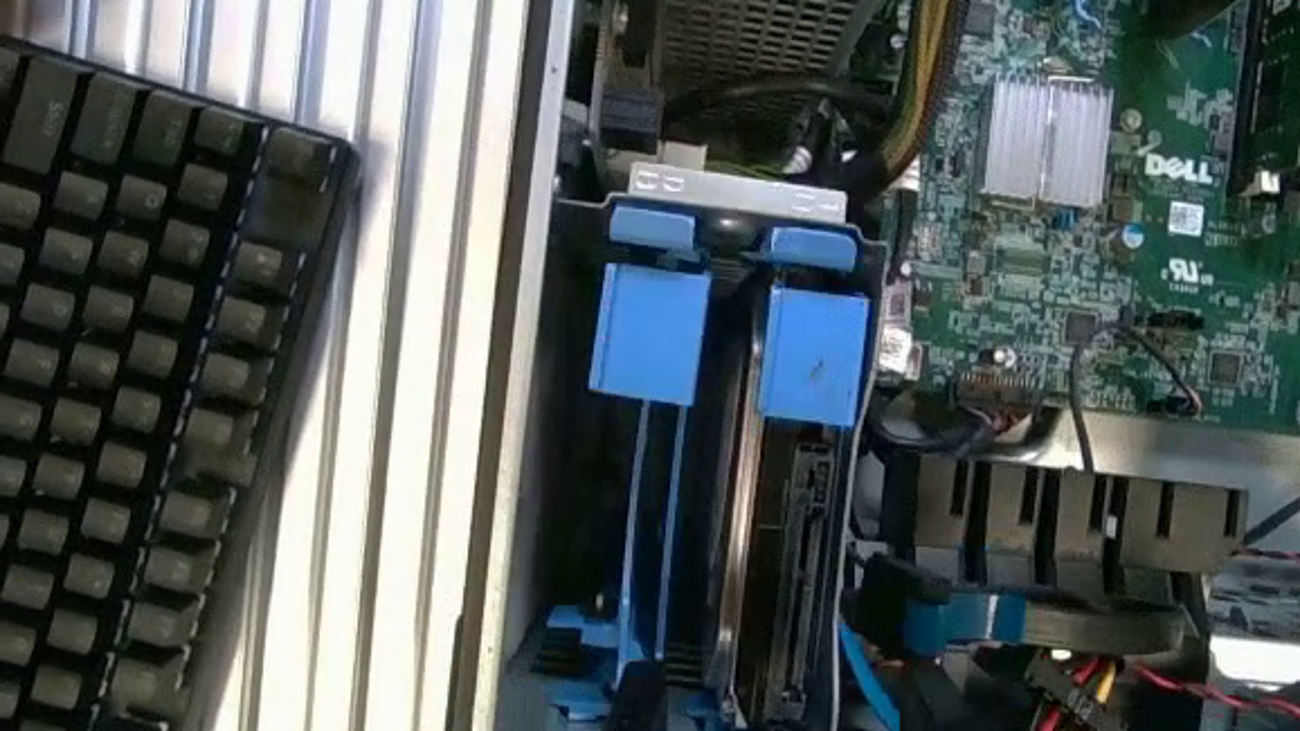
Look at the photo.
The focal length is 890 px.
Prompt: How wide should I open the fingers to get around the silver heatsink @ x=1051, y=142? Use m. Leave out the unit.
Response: 0.044

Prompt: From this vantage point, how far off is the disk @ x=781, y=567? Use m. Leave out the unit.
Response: 0.190

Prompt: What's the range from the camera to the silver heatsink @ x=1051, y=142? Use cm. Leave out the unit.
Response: 31.5

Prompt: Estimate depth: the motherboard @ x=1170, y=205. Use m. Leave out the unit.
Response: 0.330

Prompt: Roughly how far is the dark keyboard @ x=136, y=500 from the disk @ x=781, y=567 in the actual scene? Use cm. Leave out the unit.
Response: 23.9

